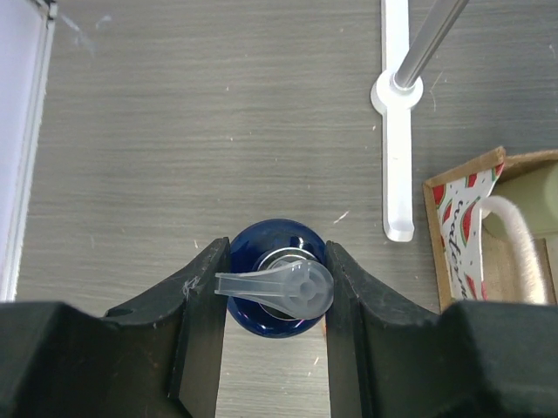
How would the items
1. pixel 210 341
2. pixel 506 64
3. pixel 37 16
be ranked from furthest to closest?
1. pixel 37 16
2. pixel 506 64
3. pixel 210 341

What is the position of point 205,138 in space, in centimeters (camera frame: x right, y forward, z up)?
(-9.8, 45.5, 9.5)

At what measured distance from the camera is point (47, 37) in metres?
0.510

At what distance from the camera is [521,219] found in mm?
187

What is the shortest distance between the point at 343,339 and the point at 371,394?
0.023 metres

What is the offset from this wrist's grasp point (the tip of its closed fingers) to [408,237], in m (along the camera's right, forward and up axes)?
(0.149, 0.237, -0.014)

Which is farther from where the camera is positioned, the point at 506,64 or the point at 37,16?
the point at 37,16

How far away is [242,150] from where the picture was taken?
1.467 feet

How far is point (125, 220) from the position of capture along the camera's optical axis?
17.68 inches

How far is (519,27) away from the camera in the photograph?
436mm

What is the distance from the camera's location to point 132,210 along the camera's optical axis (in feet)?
1.476

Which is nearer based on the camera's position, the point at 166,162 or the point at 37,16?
the point at 166,162

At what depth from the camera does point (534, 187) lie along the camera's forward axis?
30.5 cm

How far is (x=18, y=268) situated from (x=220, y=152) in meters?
0.315

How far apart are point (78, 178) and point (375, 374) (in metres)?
0.501

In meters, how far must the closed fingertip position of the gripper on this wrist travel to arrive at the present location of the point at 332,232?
0.280

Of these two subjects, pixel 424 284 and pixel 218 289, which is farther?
pixel 424 284

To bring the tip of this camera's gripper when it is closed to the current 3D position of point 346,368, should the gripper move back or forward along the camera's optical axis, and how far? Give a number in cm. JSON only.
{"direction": "back", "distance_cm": 5.9}

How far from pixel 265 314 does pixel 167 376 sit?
77mm

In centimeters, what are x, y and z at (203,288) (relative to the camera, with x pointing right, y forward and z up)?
(-2.1, 9.3, -2.1)

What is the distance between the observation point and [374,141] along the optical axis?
43.3cm

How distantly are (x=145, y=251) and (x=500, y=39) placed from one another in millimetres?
536

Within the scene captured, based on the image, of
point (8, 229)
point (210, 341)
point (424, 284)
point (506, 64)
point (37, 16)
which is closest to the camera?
point (210, 341)

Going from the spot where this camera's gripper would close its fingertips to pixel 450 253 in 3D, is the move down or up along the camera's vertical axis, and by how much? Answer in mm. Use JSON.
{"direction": "down", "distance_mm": 27}

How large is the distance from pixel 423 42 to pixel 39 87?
1.715 ft

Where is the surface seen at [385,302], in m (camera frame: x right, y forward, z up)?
(0.026, 0.083, -0.023)

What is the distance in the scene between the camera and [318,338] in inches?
15.90
